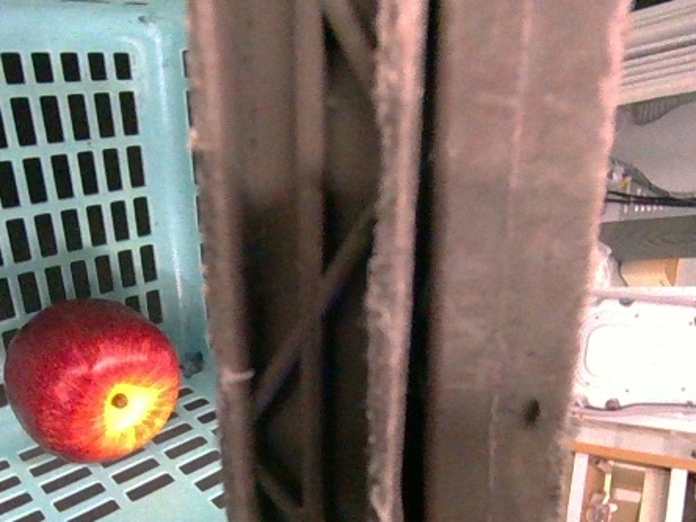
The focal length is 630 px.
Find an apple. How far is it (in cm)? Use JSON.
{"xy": [94, 378], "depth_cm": 25.5}
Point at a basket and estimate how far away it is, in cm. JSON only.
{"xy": [3, 155], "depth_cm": 26.8}
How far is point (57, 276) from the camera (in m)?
0.300
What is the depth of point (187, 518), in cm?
27.2
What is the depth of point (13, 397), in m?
0.259
